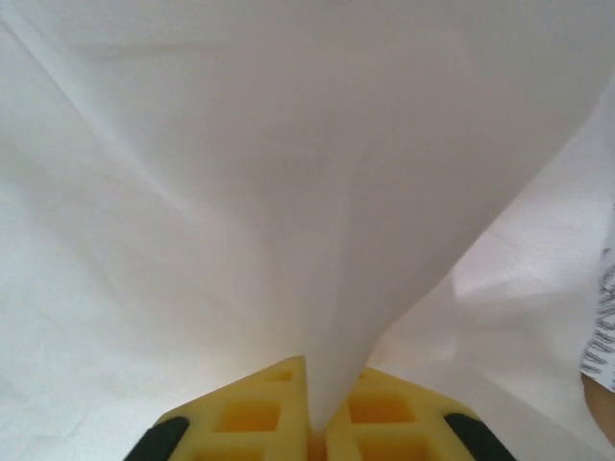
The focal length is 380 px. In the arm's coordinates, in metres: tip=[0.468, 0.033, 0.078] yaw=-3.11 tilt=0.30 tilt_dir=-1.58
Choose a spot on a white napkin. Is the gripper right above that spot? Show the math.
White napkin: pixel (307, 192)
Where the gripper would land: (312, 329)
Offset right in the image ~ -0.001 m
Offset up in the image ~ 0.044 m
Image right, in the arm's axes = (cos(yaw), sin(yaw)) = (cos(-3.11), sin(-3.11)) = (-1.000, -0.032)
Image up, in the arm's axes = (-sin(yaw), cos(yaw)) = (0.032, -1.000)
Move = offset right * image right + offset up * image up = -0.001 * (-1.000, -0.032) + 0.044 * (0.032, -1.000) = (0.002, -0.044) m
New position = tip + move = (0.468, 0.033) + (0.002, -0.044) = (0.470, -0.011) m
Length of the move = sqrt(0.002**2 + (-0.044)**2) = 0.044 m
Lined up (within 0.02 m)? 0.044 >= 0.02, so no
